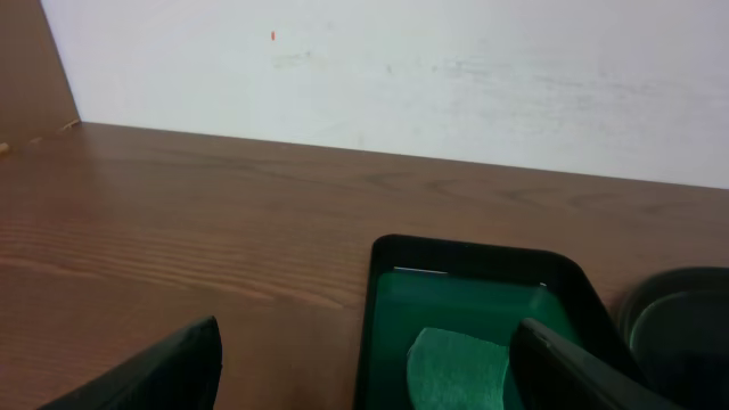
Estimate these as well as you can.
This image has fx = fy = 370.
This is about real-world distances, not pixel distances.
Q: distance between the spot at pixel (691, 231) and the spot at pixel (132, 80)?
~0.839 m
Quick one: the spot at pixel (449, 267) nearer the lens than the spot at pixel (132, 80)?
yes
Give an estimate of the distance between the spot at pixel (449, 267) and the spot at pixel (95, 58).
~0.631 m
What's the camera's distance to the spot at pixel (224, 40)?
~0.546 m
